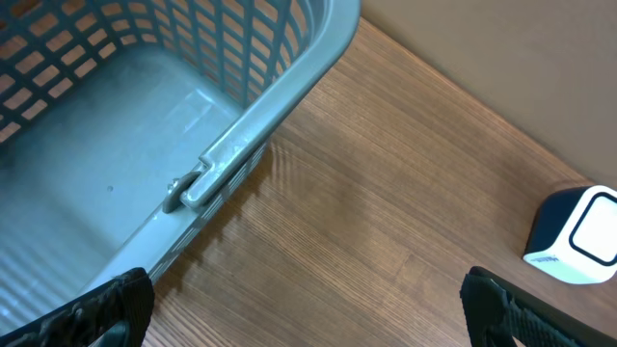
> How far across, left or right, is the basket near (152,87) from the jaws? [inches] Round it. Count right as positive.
-8
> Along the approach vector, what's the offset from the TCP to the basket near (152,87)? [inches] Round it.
13
